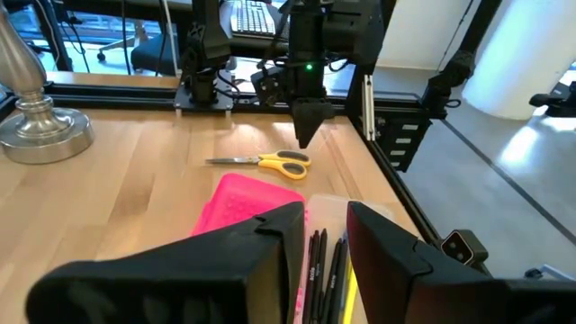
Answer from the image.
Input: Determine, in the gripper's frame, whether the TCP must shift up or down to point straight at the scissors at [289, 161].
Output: Down.
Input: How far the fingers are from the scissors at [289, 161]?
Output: ~44.6 centimeters.
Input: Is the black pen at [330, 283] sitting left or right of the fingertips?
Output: Right.
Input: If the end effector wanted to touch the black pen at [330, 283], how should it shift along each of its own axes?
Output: 3.9 centimeters to the right, 20.8 centimeters down and 19.5 centimeters forward.
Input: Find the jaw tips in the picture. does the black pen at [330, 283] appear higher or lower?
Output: Lower.
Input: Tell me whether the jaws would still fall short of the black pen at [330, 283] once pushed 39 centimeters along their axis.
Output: Nope.
